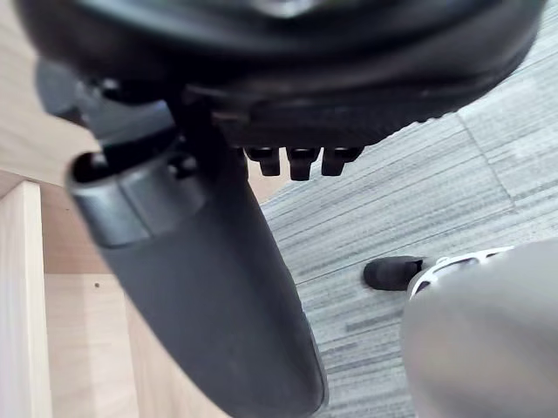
Which has the larger depth value, point column 449, row 311 or point column 27, row 343?
Answer: point column 27, row 343
Please report the distance between the lens and point column 344, row 180.
Answer: The depth is 63.6 cm.
depth from camera for point column 358, row 37
Answer: Estimated at 4.4 cm.
How far is it from point column 358, row 37 over to point column 449, row 311?
Answer: My estimate is 15.2 cm.
what is distance of point column 352, row 269 to the camera
Answer: It's about 59.2 cm away.
